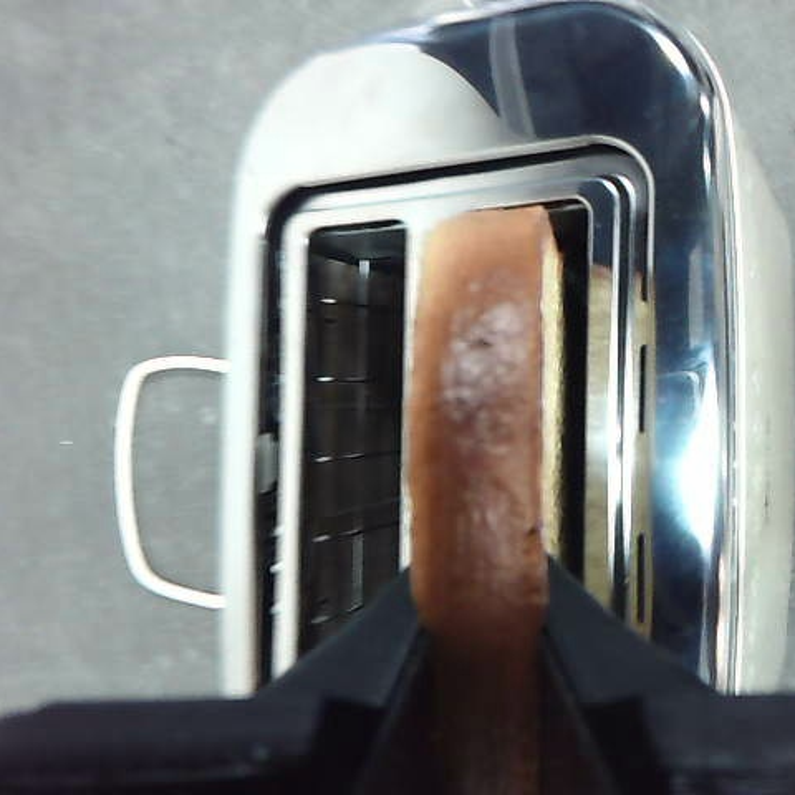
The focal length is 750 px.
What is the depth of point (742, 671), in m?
0.188
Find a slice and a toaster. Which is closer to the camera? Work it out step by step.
Slice: at (479, 431), depth ≈ 8.8 cm
Toaster: at (686, 332), depth ≈ 17.4 cm
Compare the depths: 8.8 < 17.4
Answer: slice
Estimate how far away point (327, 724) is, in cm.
6.1
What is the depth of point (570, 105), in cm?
18.6
